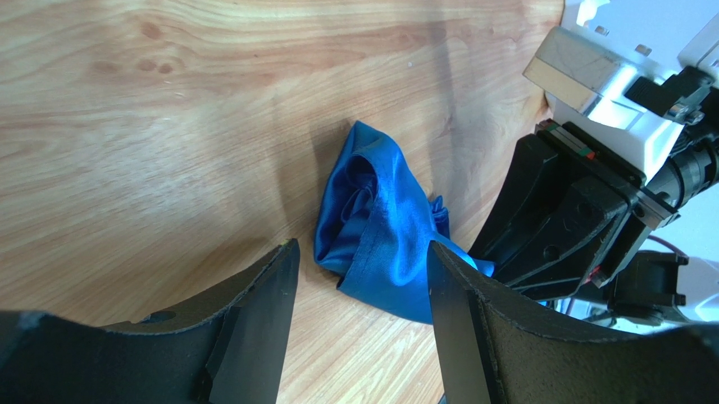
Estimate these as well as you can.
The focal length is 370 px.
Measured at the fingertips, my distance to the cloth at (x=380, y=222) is 1.5 cm.
